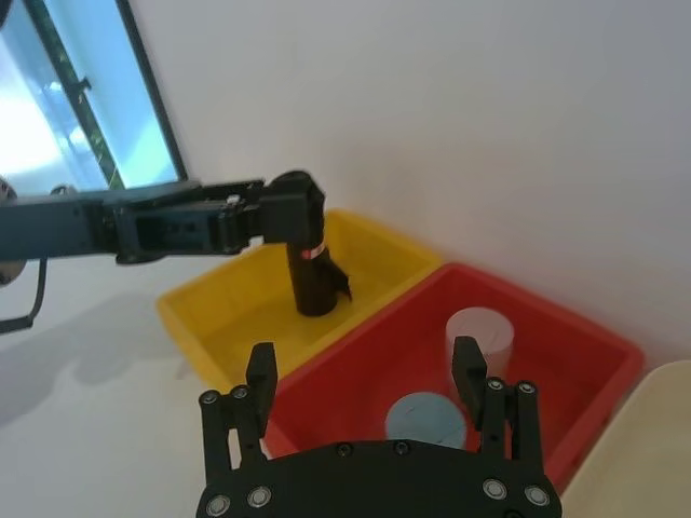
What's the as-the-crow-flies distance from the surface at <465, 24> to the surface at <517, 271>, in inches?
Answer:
8.5 inches
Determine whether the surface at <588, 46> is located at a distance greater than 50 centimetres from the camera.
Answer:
no
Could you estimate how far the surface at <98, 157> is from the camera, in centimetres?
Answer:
143.2 centimetres
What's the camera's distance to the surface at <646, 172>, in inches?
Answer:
11.2 inches
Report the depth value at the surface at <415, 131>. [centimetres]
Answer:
40.7 centimetres
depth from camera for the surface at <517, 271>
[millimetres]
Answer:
397 millimetres
